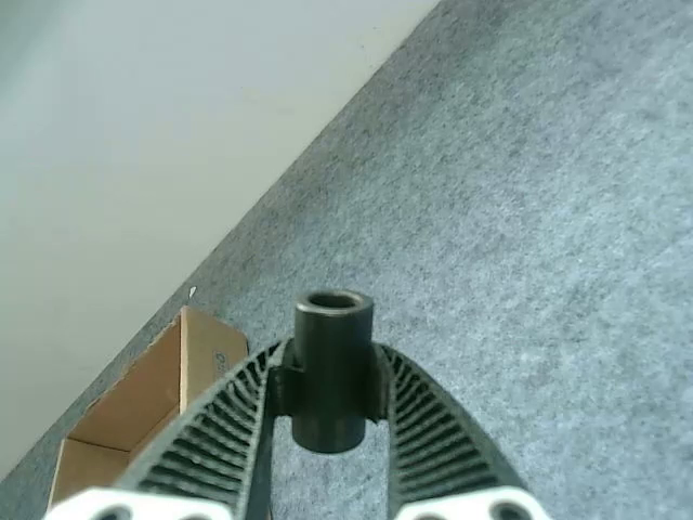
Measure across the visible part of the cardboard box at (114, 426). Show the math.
True size ≈ 16.0 cm
Edge pixels: (52, 486), (223, 324)
Apparent size = √((223 - 52)² + (486 - 324)²) = 236 px
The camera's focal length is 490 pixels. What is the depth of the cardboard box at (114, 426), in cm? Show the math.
Distance from the camera = focal length · true size / apparent size = 490 · 16.0 / 236 = 33.2 cm
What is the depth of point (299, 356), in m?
0.114
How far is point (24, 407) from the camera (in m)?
0.516
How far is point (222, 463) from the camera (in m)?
0.084
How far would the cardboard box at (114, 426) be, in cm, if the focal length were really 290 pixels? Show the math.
Distance from the camera = focal length · true size / apparent size = 290 · 16.0 / 236 = 19.7 cm
